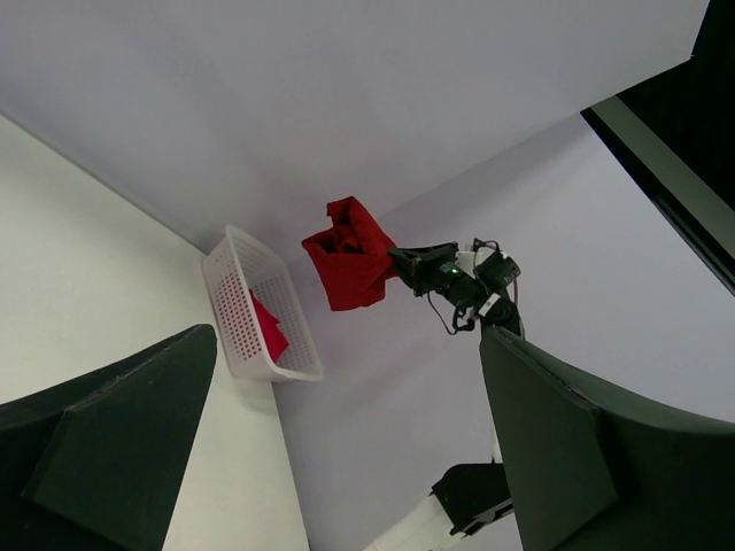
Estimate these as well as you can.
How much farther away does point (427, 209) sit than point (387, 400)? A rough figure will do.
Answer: 17 cm
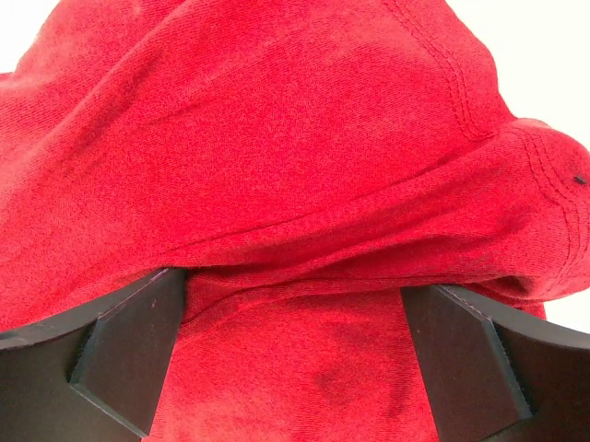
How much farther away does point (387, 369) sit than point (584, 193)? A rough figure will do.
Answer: 3 cm
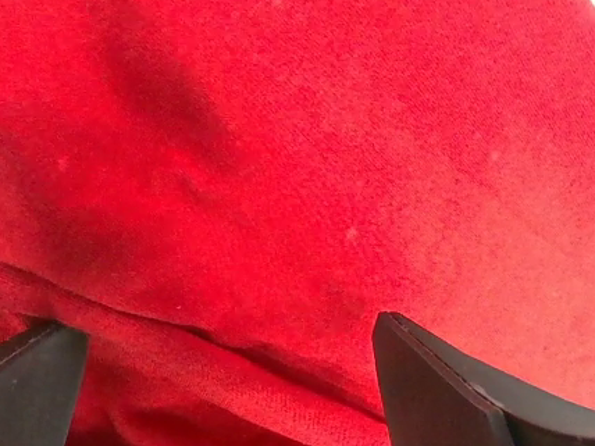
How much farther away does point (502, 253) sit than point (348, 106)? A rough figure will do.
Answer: 4 cm
